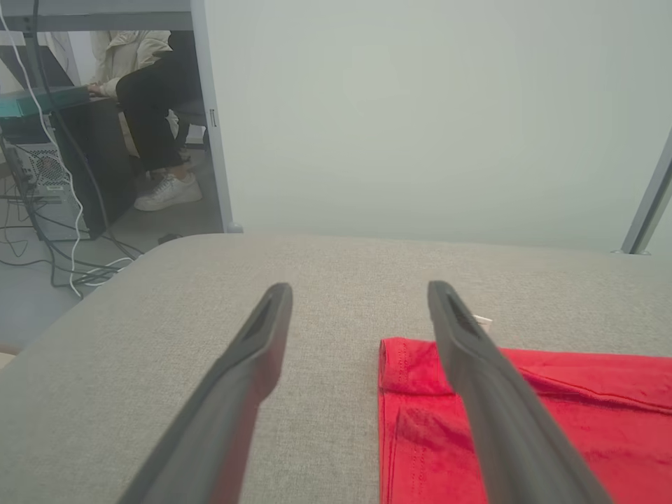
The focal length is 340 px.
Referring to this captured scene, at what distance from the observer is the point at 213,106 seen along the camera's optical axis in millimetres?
759

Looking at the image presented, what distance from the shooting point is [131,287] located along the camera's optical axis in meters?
0.413

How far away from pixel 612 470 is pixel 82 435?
362 millimetres

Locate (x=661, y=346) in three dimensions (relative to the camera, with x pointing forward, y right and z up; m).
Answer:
(0.286, 0.308, -0.090)

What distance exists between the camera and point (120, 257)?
1314mm

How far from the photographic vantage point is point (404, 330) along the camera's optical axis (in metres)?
0.320

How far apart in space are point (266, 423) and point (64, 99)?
1146 millimetres

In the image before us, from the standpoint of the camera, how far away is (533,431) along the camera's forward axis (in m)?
0.057

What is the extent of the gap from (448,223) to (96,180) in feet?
3.855

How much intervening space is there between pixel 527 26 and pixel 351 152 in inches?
16.20

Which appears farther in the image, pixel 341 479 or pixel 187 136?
pixel 187 136

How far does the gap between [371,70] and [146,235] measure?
119.0 cm

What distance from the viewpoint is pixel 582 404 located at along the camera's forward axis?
0.236 m

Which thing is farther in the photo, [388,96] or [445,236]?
[445,236]

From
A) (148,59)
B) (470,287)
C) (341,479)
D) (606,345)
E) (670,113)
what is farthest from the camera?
(148,59)

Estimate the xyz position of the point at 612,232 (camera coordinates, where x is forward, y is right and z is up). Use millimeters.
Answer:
(760, 666, 48)

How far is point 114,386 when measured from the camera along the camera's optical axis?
0.920 ft

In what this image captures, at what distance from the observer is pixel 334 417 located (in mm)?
244

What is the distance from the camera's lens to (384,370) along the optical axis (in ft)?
0.835

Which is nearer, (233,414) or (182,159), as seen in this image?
(233,414)

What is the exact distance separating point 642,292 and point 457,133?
475 millimetres

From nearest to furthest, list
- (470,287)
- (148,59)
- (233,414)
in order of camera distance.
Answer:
(233,414) < (470,287) < (148,59)

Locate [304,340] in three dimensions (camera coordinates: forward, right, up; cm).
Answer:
(31.2, -2.8, -8.1)
